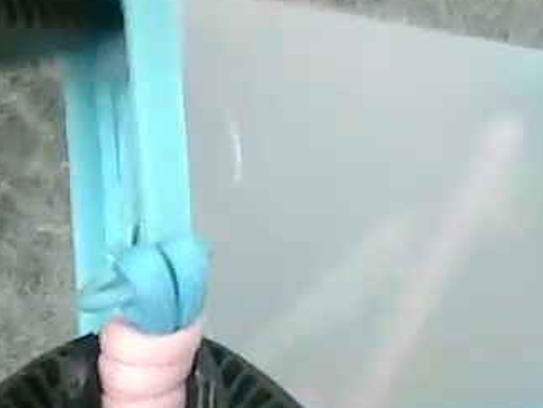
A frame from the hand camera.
**Give the depth of the pinkish pen at pixel x=442, y=258 relative to the camera. Roughly is fine.**
26 centimeters

**Tell me which of point x=122, y=382 and the pouch at pixel x=393, y=210 is more distant from the lens.**
the pouch at pixel x=393, y=210

**For my depth test, please say which of point x=175, y=222 and point x=358, y=117 is the farther object.**
point x=358, y=117

**Which of these is closer to the viewer: point x=42, y=215 or point x=518, y=308?**
point x=42, y=215

**Measured from the camera, is point x=205, y=107 farther than point x=490, y=130? (Y/N)**
N

